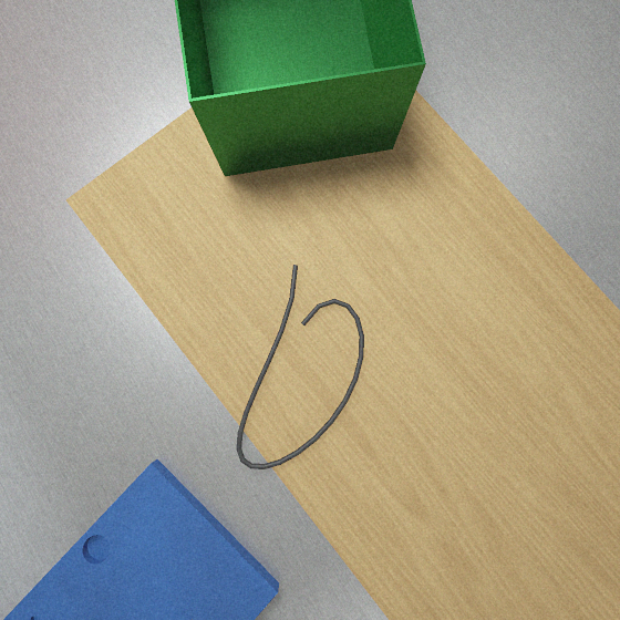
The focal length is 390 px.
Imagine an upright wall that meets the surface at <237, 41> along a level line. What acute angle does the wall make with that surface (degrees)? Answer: About 90 degrees
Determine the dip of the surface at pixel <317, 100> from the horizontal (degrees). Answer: About 90 degrees
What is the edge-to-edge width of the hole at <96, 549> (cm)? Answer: About 2.3 centimetres
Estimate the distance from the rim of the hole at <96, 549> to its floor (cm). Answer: About 0.7 centimetres
